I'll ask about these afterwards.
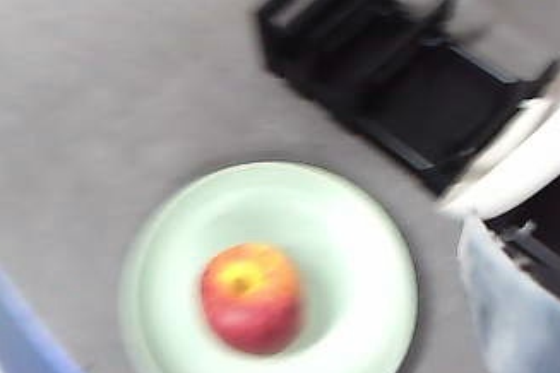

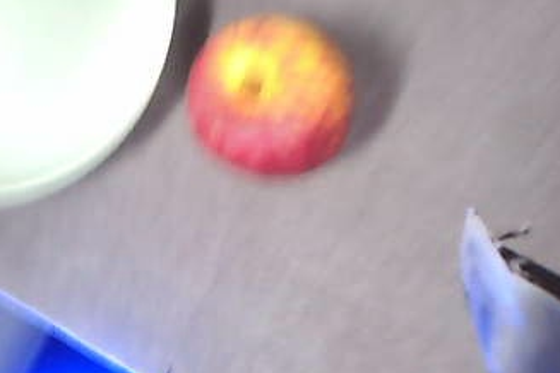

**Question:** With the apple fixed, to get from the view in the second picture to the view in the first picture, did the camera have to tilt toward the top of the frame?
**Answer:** yes

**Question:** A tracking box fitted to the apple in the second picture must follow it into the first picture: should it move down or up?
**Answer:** down

